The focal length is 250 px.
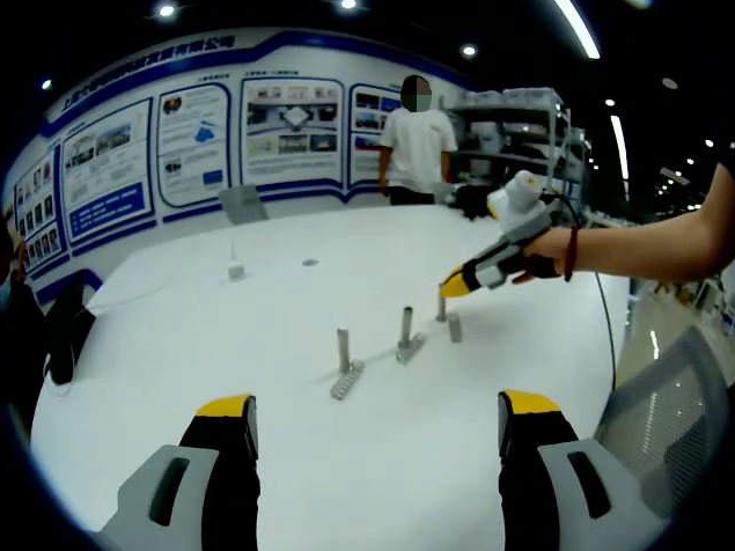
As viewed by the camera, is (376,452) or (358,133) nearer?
(376,452)

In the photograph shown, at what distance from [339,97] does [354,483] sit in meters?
2.549

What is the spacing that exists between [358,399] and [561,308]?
1.437 ft

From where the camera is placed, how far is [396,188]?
68.18 inches

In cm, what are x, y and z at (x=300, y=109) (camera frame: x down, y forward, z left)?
(-148.5, 176.8, 60.5)

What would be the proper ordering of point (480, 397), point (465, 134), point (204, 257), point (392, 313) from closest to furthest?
point (480, 397) → point (392, 313) → point (204, 257) → point (465, 134)

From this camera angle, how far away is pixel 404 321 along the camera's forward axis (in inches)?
11.49

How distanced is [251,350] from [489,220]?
120.3cm

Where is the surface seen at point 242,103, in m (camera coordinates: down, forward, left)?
(-1.456, 1.494, 1.062)

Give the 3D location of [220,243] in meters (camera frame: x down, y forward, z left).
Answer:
(-0.109, 0.717, 0.495)

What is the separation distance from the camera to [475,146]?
2.370 metres

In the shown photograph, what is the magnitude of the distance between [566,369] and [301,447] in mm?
345

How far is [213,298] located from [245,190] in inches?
49.83

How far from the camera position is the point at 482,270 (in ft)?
0.913

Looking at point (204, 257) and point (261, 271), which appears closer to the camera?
point (261, 271)

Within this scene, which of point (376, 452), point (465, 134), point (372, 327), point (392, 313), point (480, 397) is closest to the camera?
point (376, 452)

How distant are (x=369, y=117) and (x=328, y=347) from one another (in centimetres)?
246.8

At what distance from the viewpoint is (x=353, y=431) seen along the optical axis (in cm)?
19.7

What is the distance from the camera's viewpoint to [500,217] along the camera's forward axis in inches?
10.09

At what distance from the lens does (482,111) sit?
6.897 ft

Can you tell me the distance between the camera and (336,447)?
180mm

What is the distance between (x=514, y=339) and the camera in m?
0.311

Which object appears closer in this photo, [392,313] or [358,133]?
[392,313]
